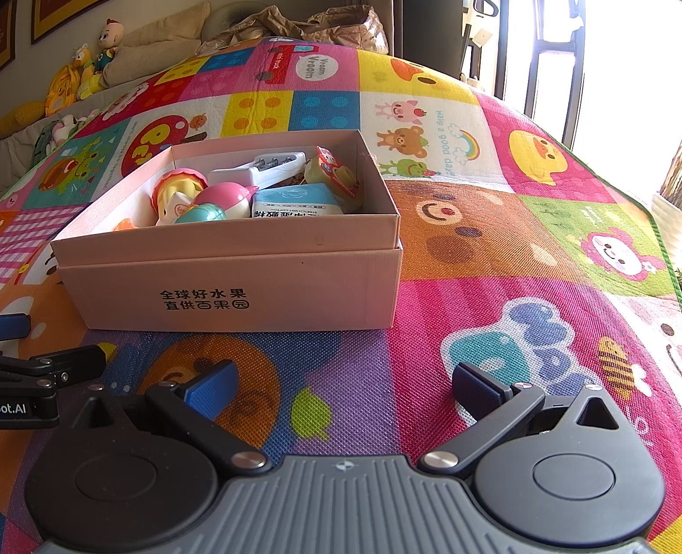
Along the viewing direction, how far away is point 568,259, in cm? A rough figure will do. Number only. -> 25
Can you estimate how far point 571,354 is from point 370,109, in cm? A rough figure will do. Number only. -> 41
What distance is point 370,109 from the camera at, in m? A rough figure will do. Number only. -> 0.43
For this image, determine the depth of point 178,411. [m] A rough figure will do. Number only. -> 0.07
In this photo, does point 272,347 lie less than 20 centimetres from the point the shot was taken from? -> Yes.
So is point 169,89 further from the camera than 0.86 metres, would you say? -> No.
